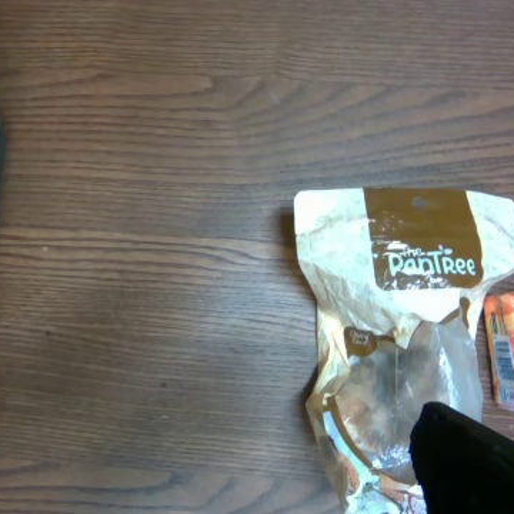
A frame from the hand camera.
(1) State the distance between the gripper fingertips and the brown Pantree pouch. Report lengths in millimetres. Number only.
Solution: 224
